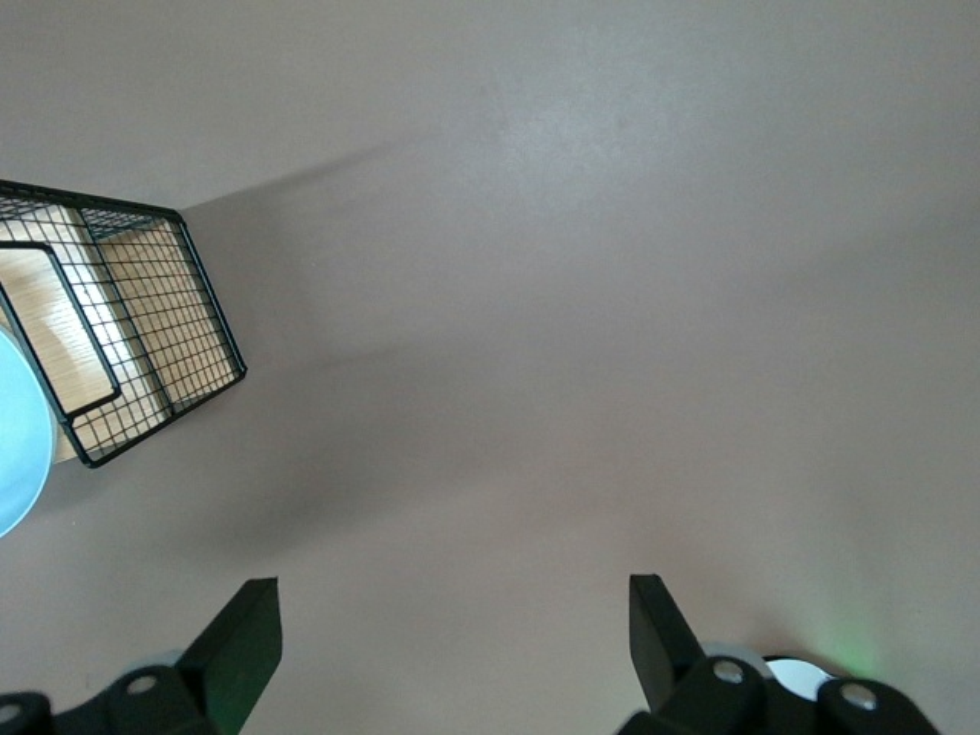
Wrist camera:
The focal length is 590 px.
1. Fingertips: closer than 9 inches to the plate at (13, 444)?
no
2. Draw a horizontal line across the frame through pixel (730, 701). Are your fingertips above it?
yes
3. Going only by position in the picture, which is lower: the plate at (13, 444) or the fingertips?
the fingertips
